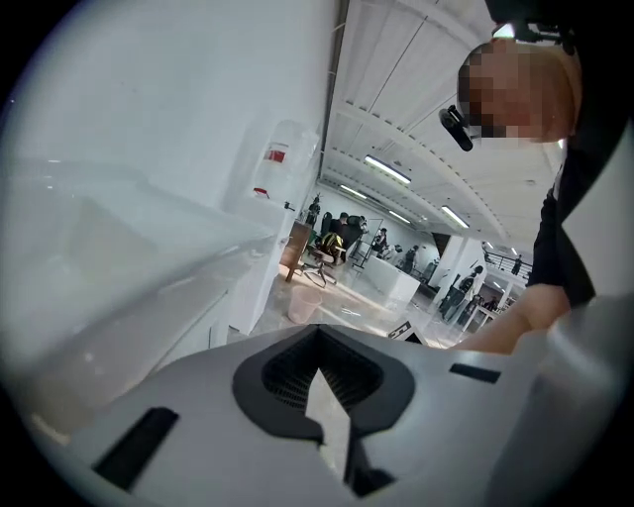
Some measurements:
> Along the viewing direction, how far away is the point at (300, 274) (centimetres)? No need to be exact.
242
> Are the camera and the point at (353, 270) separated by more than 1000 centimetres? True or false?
false
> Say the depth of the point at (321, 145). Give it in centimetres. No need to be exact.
352
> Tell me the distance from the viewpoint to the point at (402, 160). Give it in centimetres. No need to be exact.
293
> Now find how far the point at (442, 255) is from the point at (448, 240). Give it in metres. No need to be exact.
0.78
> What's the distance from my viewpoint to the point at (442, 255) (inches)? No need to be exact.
215
